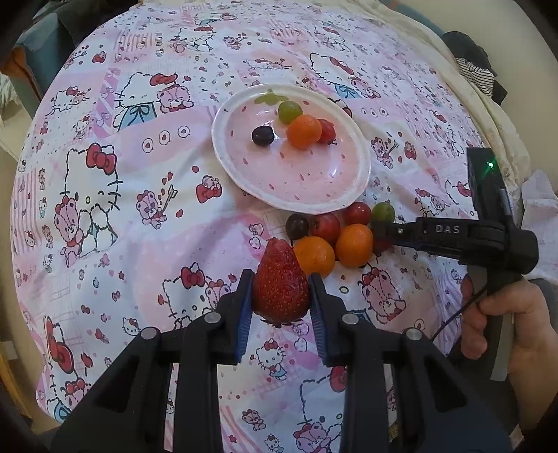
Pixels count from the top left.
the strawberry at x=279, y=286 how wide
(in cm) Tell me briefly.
It's about 2.7 centimeters across.
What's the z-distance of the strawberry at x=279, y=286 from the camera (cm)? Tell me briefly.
Maybe 9.8 centimeters.
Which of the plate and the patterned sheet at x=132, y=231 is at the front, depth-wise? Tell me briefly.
It's the patterned sheet.
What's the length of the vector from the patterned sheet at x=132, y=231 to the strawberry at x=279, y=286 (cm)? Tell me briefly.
About 16.2 centimeters apart.
